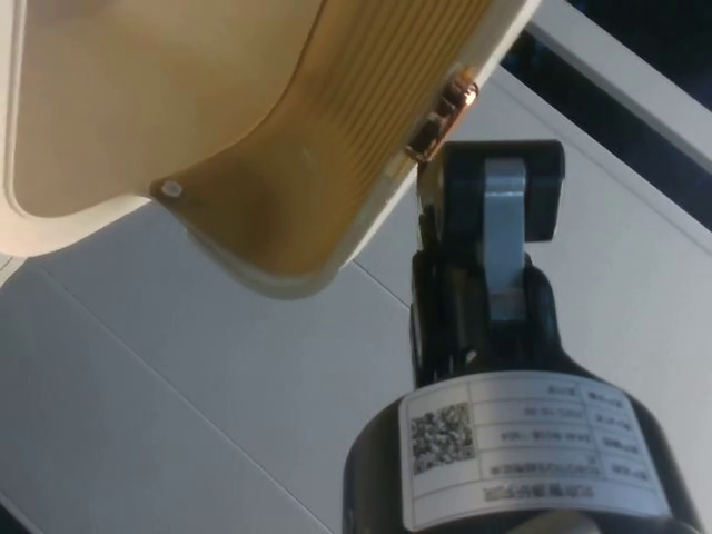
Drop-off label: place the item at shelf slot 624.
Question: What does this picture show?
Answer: A black gripper with a white label reaches toward the edge of a cream and tan container above a grey surface.

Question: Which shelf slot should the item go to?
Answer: Slot 624

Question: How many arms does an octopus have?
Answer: Eight

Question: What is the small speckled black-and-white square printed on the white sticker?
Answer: A QR code

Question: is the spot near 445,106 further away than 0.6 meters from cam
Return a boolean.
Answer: false

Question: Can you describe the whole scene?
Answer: A black gripper with a printed white label comes in from the lower right, with its tip next to a shiny coppery piece at the rim of a container. The container is cream and tan, with ridges along one inner side. Behind them is a plain grey surface crossed by thin seams, with dark areas at the upper right.

